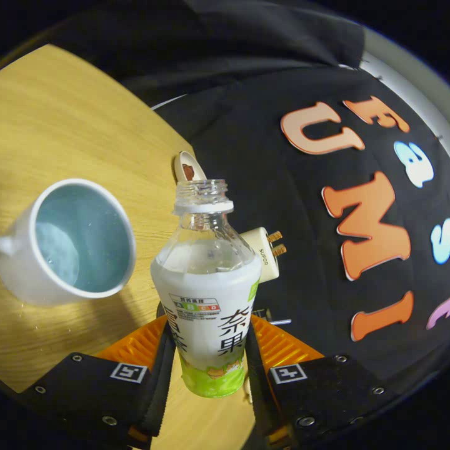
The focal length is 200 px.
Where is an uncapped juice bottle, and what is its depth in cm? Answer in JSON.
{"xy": [207, 294], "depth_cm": 8.1}
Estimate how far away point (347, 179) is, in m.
0.558
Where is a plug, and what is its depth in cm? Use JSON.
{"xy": [266, 250], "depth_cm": 37.1}
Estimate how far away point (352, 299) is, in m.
0.525
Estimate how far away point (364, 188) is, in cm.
53.4
